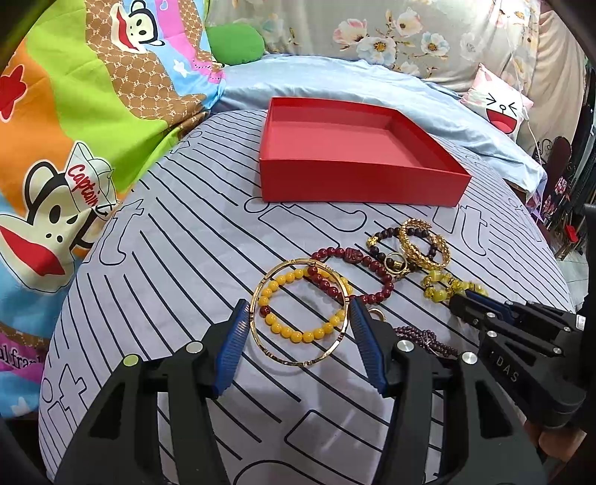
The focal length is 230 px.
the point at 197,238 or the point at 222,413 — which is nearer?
the point at 222,413

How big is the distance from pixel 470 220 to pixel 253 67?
909 millimetres

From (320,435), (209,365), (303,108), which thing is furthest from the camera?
(303,108)

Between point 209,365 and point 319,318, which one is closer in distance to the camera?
point 209,365

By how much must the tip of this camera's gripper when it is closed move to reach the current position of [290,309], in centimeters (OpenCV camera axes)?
(-0.5, 1.3, 2.8)

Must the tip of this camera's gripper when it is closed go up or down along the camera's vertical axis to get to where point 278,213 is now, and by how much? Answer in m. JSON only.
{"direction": "up", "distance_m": 0.063}

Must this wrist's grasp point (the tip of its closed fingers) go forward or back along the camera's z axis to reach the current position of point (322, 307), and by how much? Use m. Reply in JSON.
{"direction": "forward", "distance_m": 0.030}

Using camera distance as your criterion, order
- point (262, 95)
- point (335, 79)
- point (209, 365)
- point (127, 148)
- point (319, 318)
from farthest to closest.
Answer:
point (335, 79), point (262, 95), point (127, 148), point (319, 318), point (209, 365)

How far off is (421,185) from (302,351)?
199 millimetres

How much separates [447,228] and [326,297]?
0.549ft

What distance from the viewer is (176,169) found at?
0.266 metres

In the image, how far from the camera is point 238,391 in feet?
0.386

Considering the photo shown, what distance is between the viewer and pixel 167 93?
35.5cm

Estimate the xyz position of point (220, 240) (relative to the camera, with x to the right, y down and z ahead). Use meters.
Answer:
(-0.068, -0.002, 0.193)

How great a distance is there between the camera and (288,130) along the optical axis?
34.7 centimetres

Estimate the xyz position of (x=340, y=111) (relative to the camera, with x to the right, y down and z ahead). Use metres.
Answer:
(0.077, -0.237, 0.362)

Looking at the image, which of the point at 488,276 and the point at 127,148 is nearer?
the point at 488,276

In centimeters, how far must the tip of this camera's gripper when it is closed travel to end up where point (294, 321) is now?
3.0

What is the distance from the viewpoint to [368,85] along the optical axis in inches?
22.27

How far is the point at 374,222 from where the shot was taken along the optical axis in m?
0.216

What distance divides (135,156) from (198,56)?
0.527 meters

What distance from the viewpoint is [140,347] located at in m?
0.125

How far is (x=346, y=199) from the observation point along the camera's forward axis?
228mm

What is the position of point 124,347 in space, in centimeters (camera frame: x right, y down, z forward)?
(-13.0, 7.8, 12.2)

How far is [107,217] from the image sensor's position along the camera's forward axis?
24.6 centimetres

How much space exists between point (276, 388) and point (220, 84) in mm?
617

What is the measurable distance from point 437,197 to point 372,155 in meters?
0.122
